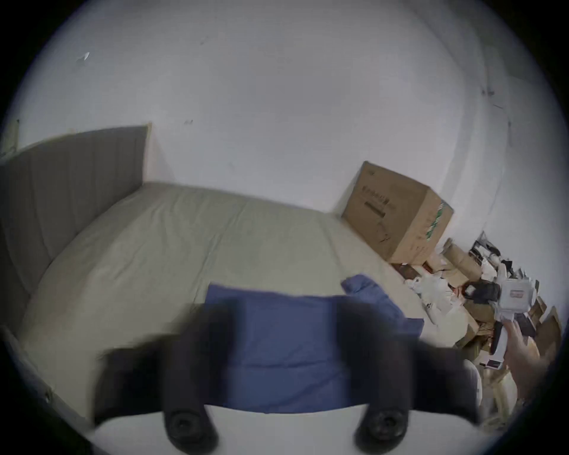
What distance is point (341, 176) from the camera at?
119.0 centimeters

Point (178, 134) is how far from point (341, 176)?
116.2 centimeters

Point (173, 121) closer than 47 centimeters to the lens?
no

